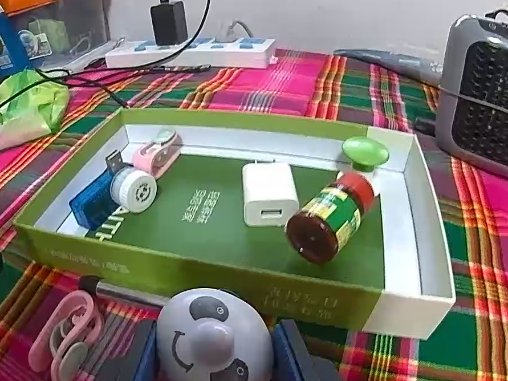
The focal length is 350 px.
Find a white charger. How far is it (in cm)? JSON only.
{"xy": [269, 194], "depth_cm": 20.2}
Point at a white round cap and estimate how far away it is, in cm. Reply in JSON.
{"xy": [134, 188], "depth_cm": 21.7}
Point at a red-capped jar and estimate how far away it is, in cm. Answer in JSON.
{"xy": [329, 218], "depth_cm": 17.2}
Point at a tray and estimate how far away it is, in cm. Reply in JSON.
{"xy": [194, 267], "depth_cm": 15.7}
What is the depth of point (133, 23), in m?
0.640
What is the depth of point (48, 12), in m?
0.495
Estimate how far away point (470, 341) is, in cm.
14.4
